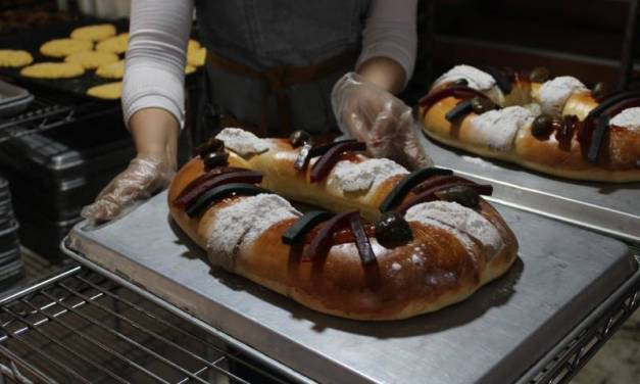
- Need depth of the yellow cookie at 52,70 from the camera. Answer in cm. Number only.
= 201.2
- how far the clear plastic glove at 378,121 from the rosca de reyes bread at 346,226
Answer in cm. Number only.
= 31.2
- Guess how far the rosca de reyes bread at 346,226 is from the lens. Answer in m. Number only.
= 1.126
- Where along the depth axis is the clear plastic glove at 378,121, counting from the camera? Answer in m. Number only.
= 1.410
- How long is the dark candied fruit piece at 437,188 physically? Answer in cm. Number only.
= 10.5
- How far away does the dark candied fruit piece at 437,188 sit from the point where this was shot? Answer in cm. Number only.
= 118.4
